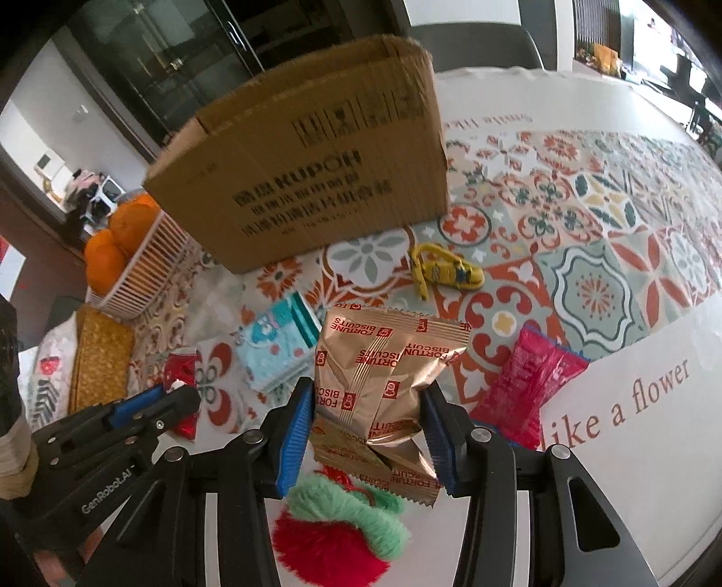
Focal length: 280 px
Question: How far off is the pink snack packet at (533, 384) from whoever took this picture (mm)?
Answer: 141

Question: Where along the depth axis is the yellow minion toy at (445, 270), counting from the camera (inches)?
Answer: 8

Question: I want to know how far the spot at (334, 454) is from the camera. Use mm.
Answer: 119

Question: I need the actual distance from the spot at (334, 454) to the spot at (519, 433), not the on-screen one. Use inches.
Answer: 4

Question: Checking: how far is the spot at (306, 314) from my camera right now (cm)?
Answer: 21

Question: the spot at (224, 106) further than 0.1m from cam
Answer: yes

